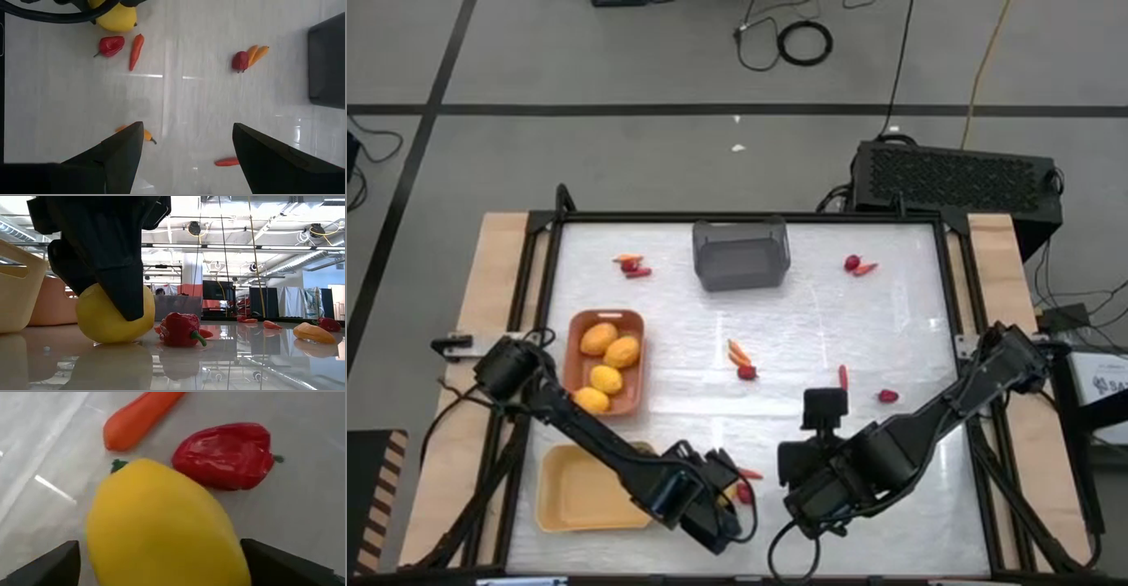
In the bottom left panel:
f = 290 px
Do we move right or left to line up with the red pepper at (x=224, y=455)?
right
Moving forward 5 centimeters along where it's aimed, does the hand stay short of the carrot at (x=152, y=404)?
no
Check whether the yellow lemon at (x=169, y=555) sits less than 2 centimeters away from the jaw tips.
no
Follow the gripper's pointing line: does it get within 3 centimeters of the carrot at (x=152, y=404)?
no
